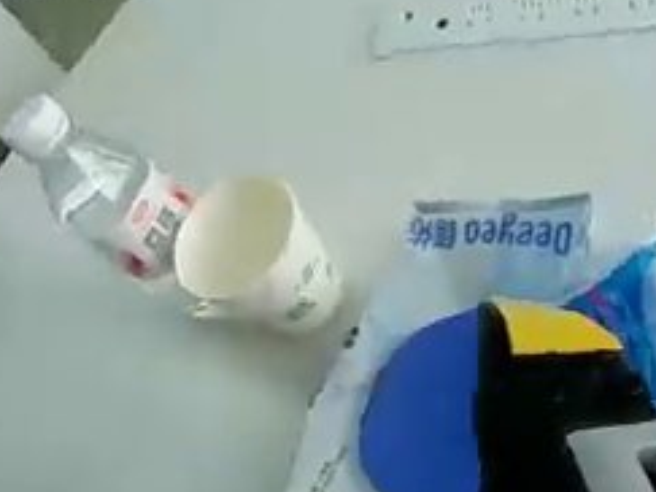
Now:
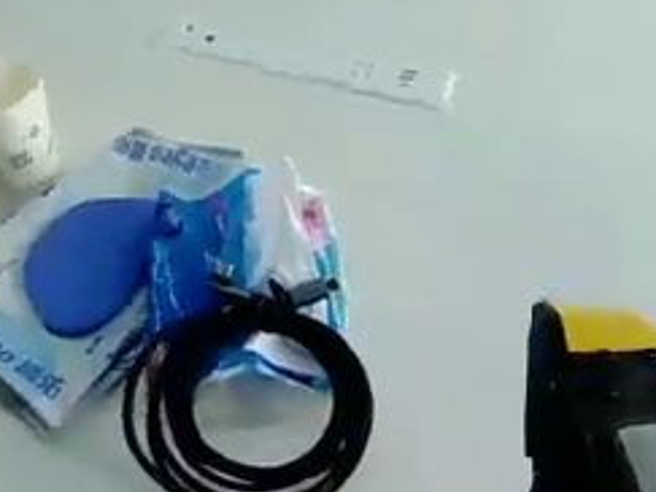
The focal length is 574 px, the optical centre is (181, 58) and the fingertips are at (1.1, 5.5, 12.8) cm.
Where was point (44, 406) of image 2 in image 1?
out of view
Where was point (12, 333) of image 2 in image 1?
out of view
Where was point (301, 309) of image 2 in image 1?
out of view
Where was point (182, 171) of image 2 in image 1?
[518, 247]
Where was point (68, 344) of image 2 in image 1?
out of view
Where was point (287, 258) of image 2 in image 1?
out of view
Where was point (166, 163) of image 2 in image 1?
[491, 241]
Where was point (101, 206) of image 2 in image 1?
[430, 335]
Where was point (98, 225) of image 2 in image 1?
[435, 360]
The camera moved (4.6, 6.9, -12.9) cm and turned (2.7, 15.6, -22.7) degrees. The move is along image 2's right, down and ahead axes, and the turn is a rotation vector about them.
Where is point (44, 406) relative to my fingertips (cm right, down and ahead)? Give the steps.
In image 1: out of view, so can't triangulate
Estimated depth: about 24.7 cm
Right of the camera: about -7.0 cm
Down from the camera: about 17.7 cm
From the fingertips = (right, down, depth) - fingertips = (-7.0, 17.7, 24.7) - (1.1, 5.5, 12.8) = (-8.1, 12.2, 11.9) cm
Would the fingertips close on that exact spot? no
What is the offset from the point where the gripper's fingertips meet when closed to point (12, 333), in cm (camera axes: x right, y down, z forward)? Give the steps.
In image 1: out of view, so can't triangulate
Estimated depth: about 28.9 cm
Right of the camera: about -9.6 cm
Down from the camera: about 15.7 cm
From the fingertips = (right, down, depth) - fingertips = (-9.6, 15.7, 28.9) - (1.1, 5.5, 12.8) = (-10.7, 10.2, 16.1) cm
Would the fingertips close on that exact spot? no
